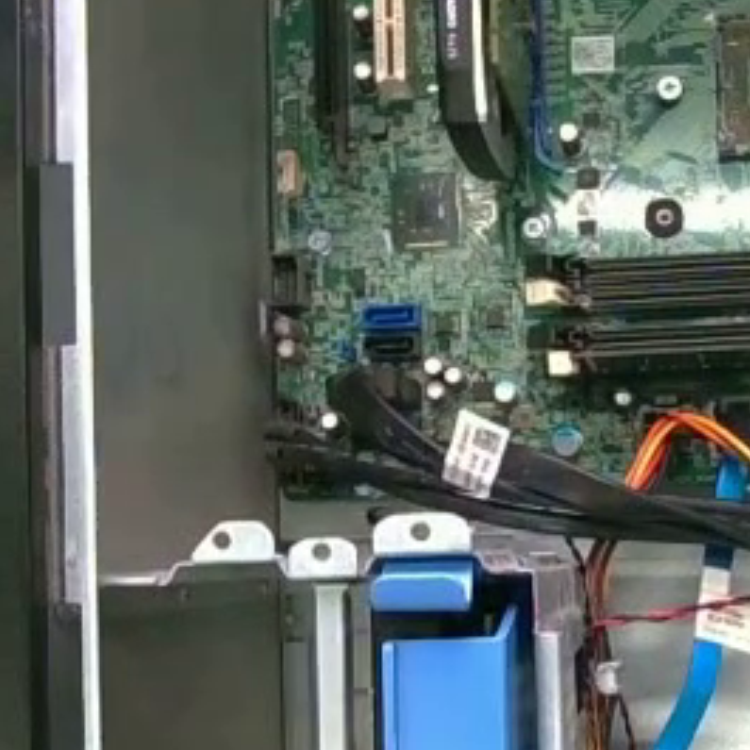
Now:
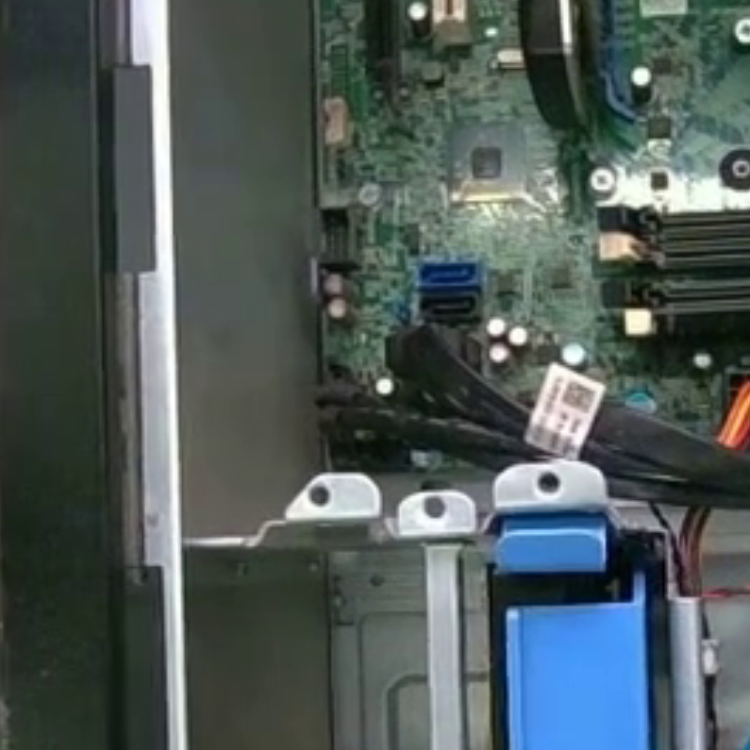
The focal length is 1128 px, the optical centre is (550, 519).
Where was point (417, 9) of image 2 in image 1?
[362, 68]
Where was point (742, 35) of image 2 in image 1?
[665, 92]
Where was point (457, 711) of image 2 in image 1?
[341, 732]
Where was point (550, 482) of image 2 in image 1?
[422, 530]
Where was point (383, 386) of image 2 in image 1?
[328, 420]
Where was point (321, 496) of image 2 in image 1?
[223, 541]
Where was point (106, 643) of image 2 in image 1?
[28, 672]
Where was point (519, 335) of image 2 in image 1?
[454, 373]
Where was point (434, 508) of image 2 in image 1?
[321, 552]
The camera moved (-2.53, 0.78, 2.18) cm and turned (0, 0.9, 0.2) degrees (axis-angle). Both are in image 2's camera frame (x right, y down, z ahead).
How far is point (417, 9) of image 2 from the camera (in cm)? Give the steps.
In image 1: (362, 68)
Lens distortion: small
With the camera's turn undone = (362, 68) rotated by (0, -0.9, -0.2) degrees = (342, 67)
Shift in x = 342 - 417 = -75 px
Pixels from centre = 342 - 550 = -208 px
Depth = (focal length · move right - pixels from centre · move ahead) / shift = (1128 · (-2.53) - (-208) · 2.18) / (-75) = (-2853.84 - (-453.44)) / (-75) = -2400.4 / (-75) = 32.0 cm
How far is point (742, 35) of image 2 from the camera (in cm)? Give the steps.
In image 1: (665, 92)
Lens distortion: small
With the camera's turn undone = (665, 92) rotated by (0, -0.9, -0.2) degrees = (646, 92)
Shift in x = 646 - 742 = -96 px
Pixels from centre = 646 - 550 = 96 px
Depth = (focal length · move right - pixels from centre · move ahead) / shift = (1128 · (-2.53) - 96 · 2.18) / (-96) = (-2853.84 - 209.28) / (-96) = -3063.12 / (-96) = 31.9 cm
